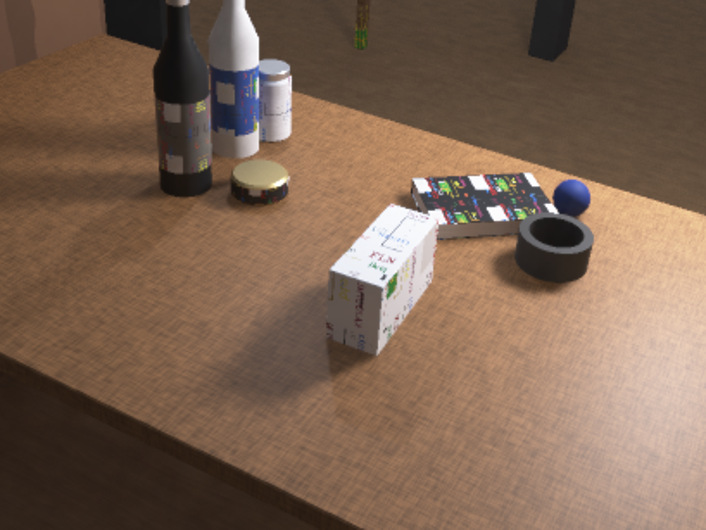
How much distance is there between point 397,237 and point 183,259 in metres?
0.300

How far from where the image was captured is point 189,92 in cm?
123.8

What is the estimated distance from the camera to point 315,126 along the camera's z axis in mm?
1542

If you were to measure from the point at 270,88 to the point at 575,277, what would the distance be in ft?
1.867

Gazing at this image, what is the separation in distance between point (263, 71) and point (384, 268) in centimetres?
51.9

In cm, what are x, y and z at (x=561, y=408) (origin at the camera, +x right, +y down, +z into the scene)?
(23.4, 16.0, 100.8)

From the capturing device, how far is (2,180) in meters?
1.346

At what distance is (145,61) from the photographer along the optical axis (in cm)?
173.0

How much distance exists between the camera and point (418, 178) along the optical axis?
1360 millimetres

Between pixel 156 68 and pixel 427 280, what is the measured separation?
47.3 cm

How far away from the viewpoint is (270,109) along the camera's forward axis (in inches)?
56.81

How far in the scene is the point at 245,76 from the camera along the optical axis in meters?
1.361

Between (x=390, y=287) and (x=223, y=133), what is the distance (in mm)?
508

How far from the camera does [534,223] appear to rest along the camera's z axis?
1241 millimetres

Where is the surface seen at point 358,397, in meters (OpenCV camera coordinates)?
(0.006, 0.146, 1.009)

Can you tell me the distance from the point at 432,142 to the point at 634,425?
2.221 feet

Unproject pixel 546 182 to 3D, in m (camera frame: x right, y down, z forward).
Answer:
(0.312, -0.133, 1.426)

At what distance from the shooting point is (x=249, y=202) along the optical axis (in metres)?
1.317
